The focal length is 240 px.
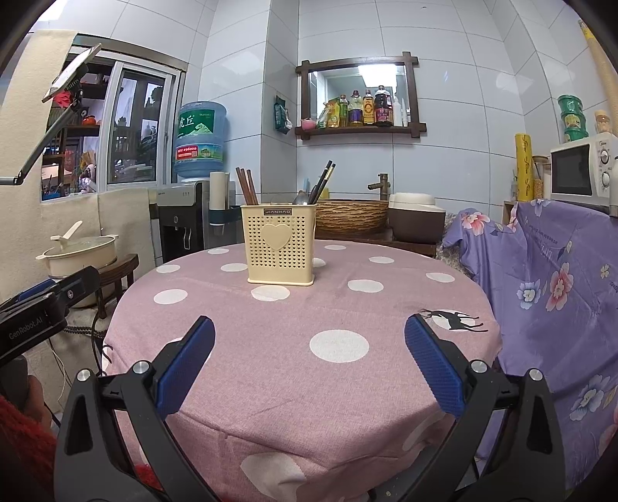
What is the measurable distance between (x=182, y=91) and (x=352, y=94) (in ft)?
3.316

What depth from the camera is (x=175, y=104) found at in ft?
3.328

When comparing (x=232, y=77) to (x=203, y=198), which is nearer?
(x=203, y=198)

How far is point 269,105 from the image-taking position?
105.7 cm

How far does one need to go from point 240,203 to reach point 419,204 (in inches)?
33.58

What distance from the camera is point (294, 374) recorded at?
217 mm

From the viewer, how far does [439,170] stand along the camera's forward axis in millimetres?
1124

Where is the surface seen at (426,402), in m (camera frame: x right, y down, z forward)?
(0.106, 0.140, 0.164)

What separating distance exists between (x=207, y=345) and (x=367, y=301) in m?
0.327

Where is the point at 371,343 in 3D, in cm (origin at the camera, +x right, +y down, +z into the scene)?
(7.5, 11.5, 26.8)

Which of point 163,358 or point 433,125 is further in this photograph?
point 433,125

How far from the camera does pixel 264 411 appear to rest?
6.57 inches

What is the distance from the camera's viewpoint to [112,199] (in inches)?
31.15

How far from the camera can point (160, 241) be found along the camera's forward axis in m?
1.073

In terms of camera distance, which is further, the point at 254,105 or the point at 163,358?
the point at 254,105

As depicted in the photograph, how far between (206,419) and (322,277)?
1.252 ft

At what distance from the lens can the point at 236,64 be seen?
3.277 feet

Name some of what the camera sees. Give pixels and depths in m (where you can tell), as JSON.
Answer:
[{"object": "microwave", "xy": [583, 174]}, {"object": "purple floral cloth", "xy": [560, 294]}, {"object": "wicker basin", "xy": [351, 216], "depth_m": 0.951}]
